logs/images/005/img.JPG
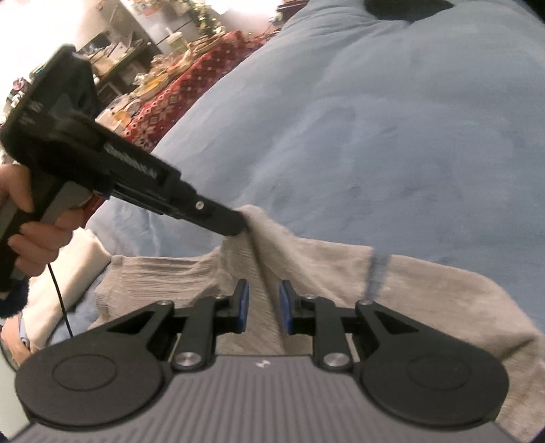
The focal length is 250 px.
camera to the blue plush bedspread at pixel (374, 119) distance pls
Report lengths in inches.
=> 9.7 inches
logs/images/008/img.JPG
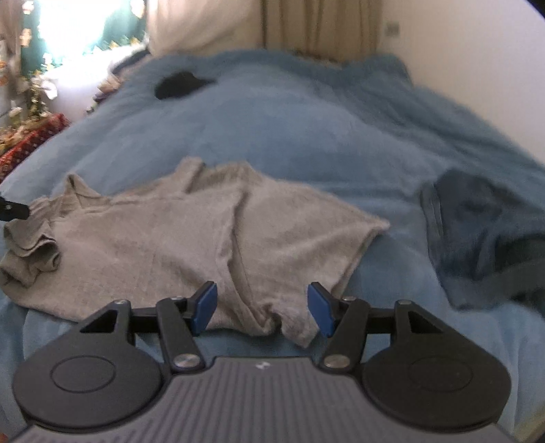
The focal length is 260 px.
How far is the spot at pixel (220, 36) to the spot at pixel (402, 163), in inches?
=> 66.0 inches
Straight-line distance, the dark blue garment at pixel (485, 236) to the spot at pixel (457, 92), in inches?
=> 44.2 inches
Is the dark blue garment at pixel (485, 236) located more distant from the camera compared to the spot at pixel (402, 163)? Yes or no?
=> no
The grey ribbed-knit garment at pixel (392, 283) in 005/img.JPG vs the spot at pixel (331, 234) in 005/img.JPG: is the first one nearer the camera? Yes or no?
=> yes
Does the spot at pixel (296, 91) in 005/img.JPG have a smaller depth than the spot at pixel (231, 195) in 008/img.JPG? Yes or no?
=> no
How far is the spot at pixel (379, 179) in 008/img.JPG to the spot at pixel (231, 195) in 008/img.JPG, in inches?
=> 7.8 inches
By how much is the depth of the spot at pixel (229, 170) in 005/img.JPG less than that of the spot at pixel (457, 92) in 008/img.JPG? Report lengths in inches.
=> 21.9 inches
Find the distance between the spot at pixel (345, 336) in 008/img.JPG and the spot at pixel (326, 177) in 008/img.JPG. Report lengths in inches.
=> 10.3 inches
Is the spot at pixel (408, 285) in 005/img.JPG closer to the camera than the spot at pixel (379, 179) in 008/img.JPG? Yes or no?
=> yes
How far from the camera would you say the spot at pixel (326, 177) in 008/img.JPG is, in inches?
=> 12.2 inches
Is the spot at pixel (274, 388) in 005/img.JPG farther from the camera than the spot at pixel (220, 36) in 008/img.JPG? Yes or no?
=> no
